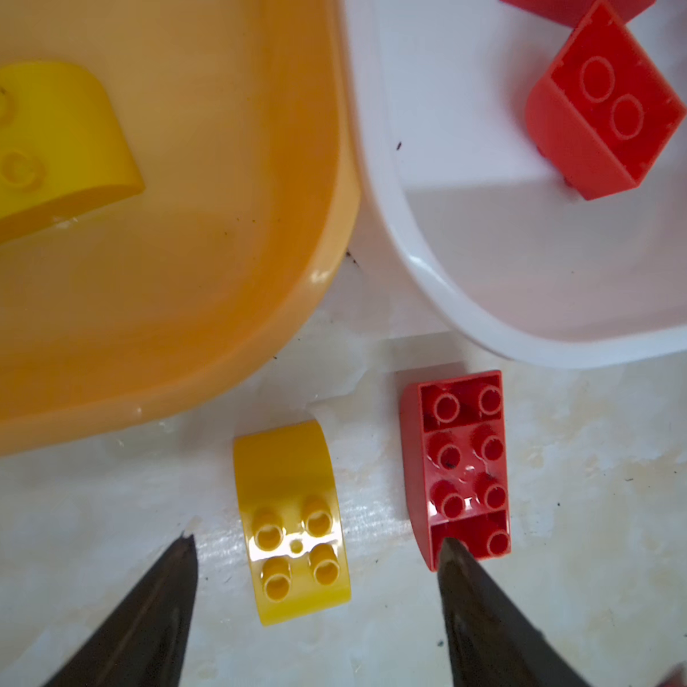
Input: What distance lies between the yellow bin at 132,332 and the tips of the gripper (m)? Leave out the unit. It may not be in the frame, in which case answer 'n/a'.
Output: 0.084
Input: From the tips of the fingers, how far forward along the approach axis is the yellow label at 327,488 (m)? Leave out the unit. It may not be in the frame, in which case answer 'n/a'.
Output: n/a
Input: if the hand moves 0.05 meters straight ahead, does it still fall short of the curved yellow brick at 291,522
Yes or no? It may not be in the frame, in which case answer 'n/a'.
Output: No.
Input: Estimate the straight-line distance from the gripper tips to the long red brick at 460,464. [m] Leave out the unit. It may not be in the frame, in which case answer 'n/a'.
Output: 0.065
